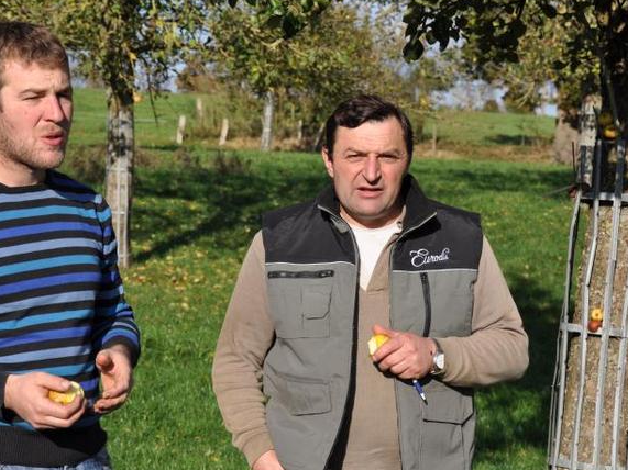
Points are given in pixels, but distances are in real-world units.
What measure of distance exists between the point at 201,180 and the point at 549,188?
850 centimetres

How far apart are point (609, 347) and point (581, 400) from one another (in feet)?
0.88

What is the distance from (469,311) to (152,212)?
600 inches

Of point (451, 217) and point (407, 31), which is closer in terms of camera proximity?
point (451, 217)

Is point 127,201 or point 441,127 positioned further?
point 441,127

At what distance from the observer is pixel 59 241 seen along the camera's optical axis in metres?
2.79

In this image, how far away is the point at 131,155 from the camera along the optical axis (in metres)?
13.4

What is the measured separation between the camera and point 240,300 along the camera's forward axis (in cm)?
324

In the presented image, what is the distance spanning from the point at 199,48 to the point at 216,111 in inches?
1344

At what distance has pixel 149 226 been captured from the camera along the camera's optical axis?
16.8m

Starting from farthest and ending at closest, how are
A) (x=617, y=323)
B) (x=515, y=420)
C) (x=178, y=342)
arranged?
(x=178, y=342) → (x=515, y=420) → (x=617, y=323)

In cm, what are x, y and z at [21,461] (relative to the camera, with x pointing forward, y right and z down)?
(268, -77, 60)

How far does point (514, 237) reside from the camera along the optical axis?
16781 millimetres

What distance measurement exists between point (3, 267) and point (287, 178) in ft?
71.8

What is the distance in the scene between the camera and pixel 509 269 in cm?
1416

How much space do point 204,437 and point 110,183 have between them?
7.07 m

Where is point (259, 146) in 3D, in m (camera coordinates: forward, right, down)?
(44.47, -2.42, -3.89)

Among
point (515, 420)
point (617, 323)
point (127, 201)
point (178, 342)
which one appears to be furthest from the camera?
point (127, 201)

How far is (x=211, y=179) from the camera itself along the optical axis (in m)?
23.1

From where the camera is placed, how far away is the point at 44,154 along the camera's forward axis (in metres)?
2.70

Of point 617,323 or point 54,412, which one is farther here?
point 617,323

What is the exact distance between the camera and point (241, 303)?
128 inches

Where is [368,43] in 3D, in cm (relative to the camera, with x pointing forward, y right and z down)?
(2318, 126, -440)
